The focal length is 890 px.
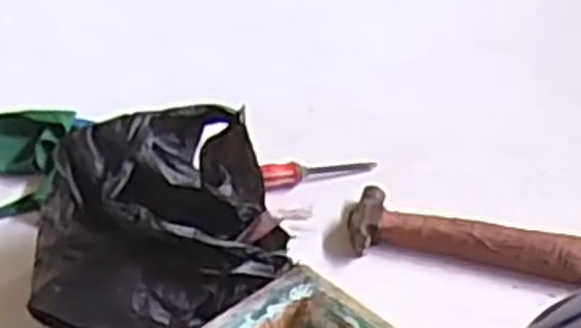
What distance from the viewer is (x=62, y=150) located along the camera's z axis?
696 millimetres

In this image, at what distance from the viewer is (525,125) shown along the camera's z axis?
912mm

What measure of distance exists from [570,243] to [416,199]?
0.207 m

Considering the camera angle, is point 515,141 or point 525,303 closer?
point 525,303

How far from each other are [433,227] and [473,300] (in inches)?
2.86

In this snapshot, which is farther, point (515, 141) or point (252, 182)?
point (515, 141)

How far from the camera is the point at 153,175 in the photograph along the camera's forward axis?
0.706 meters

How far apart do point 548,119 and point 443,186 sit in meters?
0.130

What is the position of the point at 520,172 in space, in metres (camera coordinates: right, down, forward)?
(0.241, 0.009, 0.921)

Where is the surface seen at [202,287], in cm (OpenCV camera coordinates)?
(-6.7, 9.4, 68.0)

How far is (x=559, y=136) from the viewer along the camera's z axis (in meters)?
0.909

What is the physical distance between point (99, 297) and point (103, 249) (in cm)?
3.6

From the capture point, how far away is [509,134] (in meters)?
0.918

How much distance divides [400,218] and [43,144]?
1.111 ft

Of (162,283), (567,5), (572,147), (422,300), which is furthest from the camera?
(567,5)

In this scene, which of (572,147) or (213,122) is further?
(572,147)

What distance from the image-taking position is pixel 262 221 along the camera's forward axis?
73.2cm

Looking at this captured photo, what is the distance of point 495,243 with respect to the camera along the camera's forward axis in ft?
2.495

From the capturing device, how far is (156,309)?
0.680 metres

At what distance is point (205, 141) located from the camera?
72.5 cm

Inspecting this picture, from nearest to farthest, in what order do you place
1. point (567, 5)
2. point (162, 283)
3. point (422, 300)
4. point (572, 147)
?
point (162, 283) < point (422, 300) < point (572, 147) < point (567, 5)

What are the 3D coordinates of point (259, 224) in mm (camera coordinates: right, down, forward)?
(-26, 50, 731)

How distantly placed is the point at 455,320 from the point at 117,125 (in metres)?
0.316
